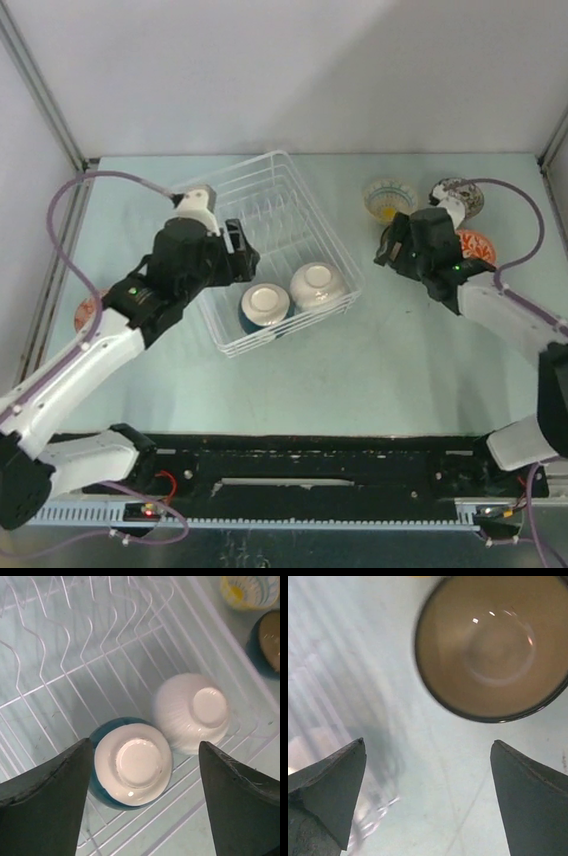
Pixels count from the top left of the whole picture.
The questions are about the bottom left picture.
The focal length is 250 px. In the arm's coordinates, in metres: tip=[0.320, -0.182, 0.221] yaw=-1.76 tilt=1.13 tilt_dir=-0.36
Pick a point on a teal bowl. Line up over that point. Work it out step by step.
Teal bowl: at (130, 762)
Going straight down, the gripper lands at: (104, 758)
Offset right in the picture ~ 0.027 m
Offset up in the picture ~ -0.005 m
Picture right, in the arm's axes = (cos(yaw), sin(yaw)) = (cos(-1.76), sin(-1.76)) = (-0.188, -0.982)
Picture up, in the arm's axes = (-sin(yaw), cos(yaw)) = (0.982, -0.188)
Move = offset right * picture right + offset up * picture up = 0.027 * (-0.188, -0.982) + (-0.005) * (0.982, -0.188) = (-0.010, -0.026) m
Goal = tip + move = (0.320, -0.182) + (-0.010, -0.026) = (0.310, -0.208) m
Length of the move = sqrt((-0.010)**2 + (-0.026)**2) = 0.028 m
Lined up already (within 0.02 m)? 0.028 >= 0.02, so no
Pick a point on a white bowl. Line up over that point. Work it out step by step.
White bowl: at (192, 711)
Going straight down, the gripper lands at: (104, 758)
Offset right in the picture ~ 0.105 m
Offset up in the picture ~ 0.058 m
Picture right, in the arm's axes = (cos(yaw), sin(yaw)) = (cos(-1.76), sin(-1.76)) = (-0.188, -0.982)
Picture up, in the arm's axes = (-sin(yaw), cos(yaw)) = (0.982, -0.188)
Move = offset right * picture right + offset up * picture up = 0.105 * (-0.188, -0.982) + 0.058 * (0.982, -0.188) = (0.037, -0.114) m
Goal = tip + move = (0.320, -0.182) + (0.037, -0.114) = (0.357, -0.296) m
Length of the move = sqrt(0.037**2 + (-0.114)**2) = 0.120 m
Lined up already (within 0.02 m)? 0.120 >= 0.02, so no
